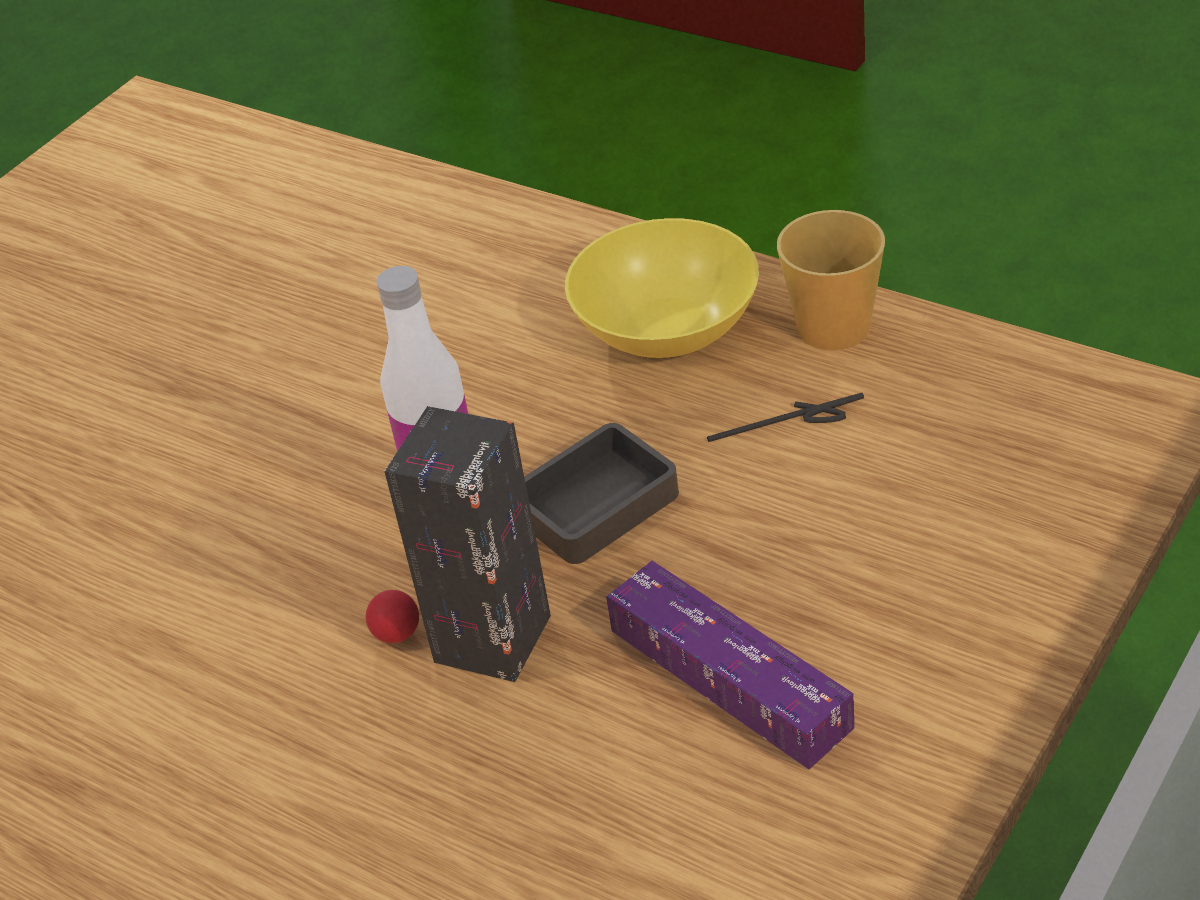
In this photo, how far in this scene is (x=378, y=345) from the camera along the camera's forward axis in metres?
1.705

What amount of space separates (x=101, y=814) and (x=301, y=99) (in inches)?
81.61

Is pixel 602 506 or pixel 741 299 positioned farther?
pixel 741 299

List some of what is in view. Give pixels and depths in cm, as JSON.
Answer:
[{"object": "ball", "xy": [392, 616], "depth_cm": 141.7}]

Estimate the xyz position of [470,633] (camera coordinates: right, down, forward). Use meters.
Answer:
(-0.093, 0.131, 1.382)

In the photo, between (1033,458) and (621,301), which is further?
(621,301)

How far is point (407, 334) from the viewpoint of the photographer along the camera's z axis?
4.611 feet

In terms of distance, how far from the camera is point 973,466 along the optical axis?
151.3cm

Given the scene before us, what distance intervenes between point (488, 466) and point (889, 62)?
2.023m

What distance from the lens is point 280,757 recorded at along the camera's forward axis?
4.516ft

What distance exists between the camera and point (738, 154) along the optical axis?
2.985 metres

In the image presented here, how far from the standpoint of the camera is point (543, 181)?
2.990 m

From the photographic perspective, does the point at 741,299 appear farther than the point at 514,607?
Yes

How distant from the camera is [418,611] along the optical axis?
4.713 feet

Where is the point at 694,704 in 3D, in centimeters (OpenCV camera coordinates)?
(6.7, 18.1, 137.0)

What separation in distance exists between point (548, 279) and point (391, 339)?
356 mm

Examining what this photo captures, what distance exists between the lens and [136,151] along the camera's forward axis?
198.0 centimetres

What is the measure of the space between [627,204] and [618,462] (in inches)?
55.81
